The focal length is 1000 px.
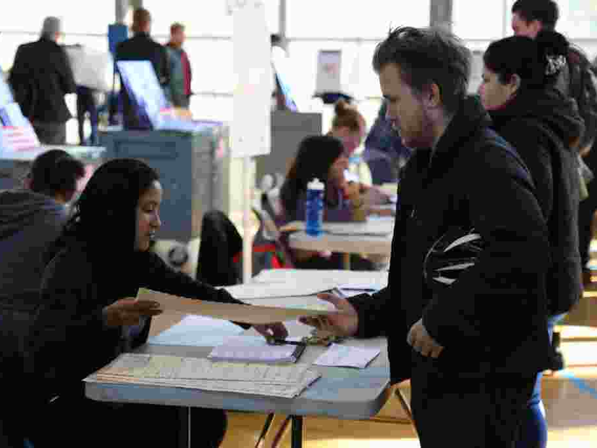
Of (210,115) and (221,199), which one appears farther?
(210,115)

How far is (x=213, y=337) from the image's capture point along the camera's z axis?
2.58 meters

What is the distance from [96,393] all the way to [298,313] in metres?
0.45

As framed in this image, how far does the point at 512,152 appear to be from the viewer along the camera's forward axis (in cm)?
186

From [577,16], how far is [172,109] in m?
6.60

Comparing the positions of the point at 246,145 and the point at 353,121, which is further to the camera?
the point at 353,121

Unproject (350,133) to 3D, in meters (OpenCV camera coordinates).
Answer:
(0.33, -0.57, 6.26)

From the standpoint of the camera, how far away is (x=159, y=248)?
627 centimetres

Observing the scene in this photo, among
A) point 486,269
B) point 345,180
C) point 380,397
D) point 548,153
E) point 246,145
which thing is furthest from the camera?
point 345,180

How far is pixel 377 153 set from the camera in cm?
698

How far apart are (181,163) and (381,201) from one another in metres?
2.27

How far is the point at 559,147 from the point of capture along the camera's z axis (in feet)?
9.44

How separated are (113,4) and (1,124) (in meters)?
7.56

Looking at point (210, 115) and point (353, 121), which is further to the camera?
point (210, 115)

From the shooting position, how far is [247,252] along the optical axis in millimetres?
4238

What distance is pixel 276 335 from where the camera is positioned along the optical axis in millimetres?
2500

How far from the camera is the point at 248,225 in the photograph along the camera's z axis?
4308 millimetres

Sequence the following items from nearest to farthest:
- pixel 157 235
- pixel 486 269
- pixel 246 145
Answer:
pixel 486 269, pixel 246 145, pixel 157 235

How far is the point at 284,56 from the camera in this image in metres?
8.44

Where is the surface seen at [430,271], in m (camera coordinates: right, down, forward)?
(0.24, 0.09, 1.83)

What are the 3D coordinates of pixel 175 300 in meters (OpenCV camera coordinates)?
(-0.26, 0.16, 2.10)

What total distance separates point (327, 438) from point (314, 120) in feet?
15.0

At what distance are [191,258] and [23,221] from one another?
2.72 meters
